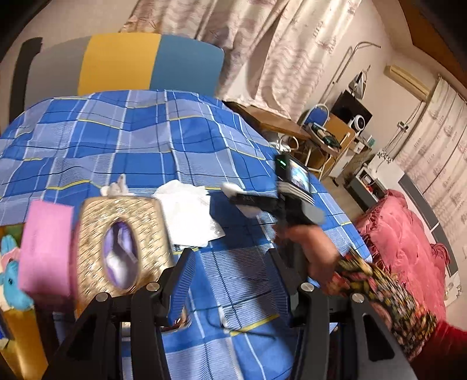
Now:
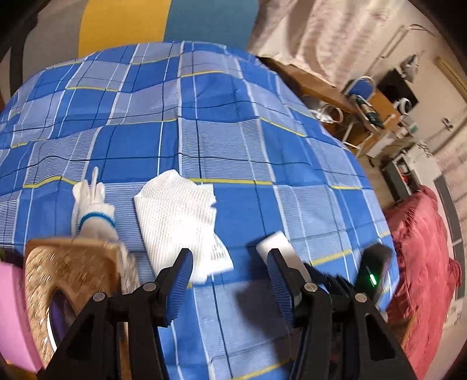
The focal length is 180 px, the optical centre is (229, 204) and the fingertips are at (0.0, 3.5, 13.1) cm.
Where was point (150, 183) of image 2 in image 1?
[161, 187]
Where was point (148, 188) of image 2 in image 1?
[161, 190]
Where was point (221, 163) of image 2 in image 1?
[206, 178]
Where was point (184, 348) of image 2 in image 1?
[198, 296]
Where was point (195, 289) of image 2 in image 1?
[200, 252]
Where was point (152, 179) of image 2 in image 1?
[162, 185]
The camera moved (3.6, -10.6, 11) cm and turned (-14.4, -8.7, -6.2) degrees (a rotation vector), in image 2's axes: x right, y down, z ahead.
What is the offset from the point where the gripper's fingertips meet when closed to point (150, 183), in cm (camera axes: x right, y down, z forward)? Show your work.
Match in image 1: (161, 187)
Lens distortion: small
Corrected for the turn = (161, 187) rotated by (14.4, 8.7, 6.2) degrees = (192, 135)
Disparity in y = 135 - 183 = -48 px
Pixels from centre = 135 - 204 = -69 px
Depth = (focal length * move down - pixels from centre * move ahead) / disparity = (180 * (-10.6) - (-69) * 11) / (-48) = (-1908 - (-759)) / (-48) = -1149 / (-48) = 23.9 cm
Right of the camera ≈ -11.4 cm
Down from the camera ≈ -3.0 cm
Offset = (right, down, depth) - fingertips = (-11.4, -3.0, 23.9) - (0.0, 3.5, 13.1) = (-11.4, -6.5, 10.8) cm
Is that point where the fingertips would close? no
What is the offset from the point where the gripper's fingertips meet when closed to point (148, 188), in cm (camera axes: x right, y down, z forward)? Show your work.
Match in image 1: (161, 190)
Lens distortion: small
Corrected for the turn = (161, 190) rotated by (14.4, 8.7, 6.2) degrees = (192, 138)
Disparity in y = 138 - 188 = -50 px
Pixels from centre = 138 - 204 = -66 px
Depth = (focal length * move down - pixels from centre * move ahead) / disparity = (180 * (-10.6) - (-66) * 11) / (-50) = (-1908 - (-726)) / (-50) = -1182 / (-50) = 23.6 cm
Right of the camera ≈ -11.5 cm
Down from the camera ≈ -2.2 cm
Offset = (right, down, depth) - fingertips = (-11.5, -2.2, 23.6) - (0.0, 3.5, 13.1) = (-11.5, -5.7, 10.5) cm
Is that point where the fingertips would close? no
